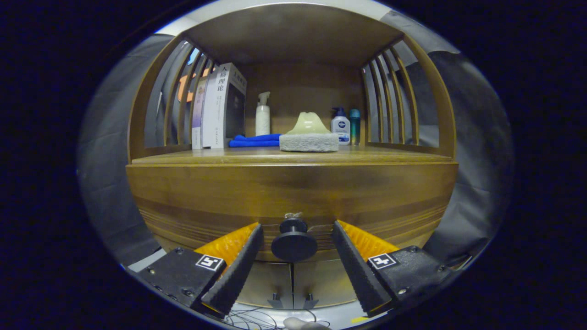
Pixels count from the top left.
camera-to-point <392, 101> distance: 12.2 inches
point <409, 162> z-depth: 5.2 inches
lens-to-point <177, 118> distance: 9.8 inches
point <373, 222> depth (from camera): 5.6 inches
point <342, 237> distance to camera: 4.3 inches
estimated depth of point <301, 120>: 6.9 inches
